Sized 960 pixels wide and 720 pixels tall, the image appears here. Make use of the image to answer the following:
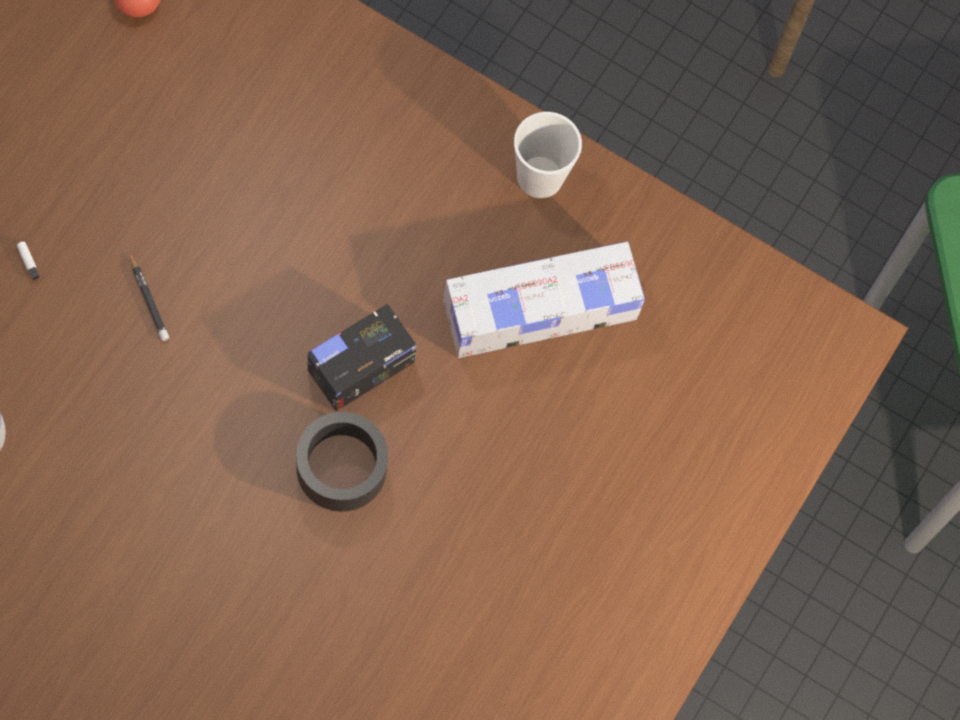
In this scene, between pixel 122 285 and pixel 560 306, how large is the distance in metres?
0.496

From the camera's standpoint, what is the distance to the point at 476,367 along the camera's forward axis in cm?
267.7

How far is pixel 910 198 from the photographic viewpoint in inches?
148.67

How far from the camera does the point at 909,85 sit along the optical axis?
3843 millimetres

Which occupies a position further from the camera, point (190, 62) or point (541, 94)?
point (541, 94)

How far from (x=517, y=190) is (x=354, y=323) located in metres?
0.251

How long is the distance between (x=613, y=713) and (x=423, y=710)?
0.205 metres

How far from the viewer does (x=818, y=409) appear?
2.689 meters

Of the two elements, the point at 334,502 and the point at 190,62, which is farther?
the point at 190,62

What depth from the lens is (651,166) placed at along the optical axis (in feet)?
12.346

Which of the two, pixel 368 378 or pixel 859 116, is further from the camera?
pixel 859 116

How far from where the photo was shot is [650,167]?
376.2cm

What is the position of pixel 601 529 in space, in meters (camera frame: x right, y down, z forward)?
(0.134, 0.188, 2.625)

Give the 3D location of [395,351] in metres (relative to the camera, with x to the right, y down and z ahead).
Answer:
(-0.093, -0.009, 2.611)

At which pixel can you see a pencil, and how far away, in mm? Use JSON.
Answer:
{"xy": [149, 300], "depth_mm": 2668}

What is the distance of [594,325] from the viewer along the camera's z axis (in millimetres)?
2691

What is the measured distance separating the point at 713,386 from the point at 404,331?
360 millimetres

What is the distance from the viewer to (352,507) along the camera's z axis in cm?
260.1
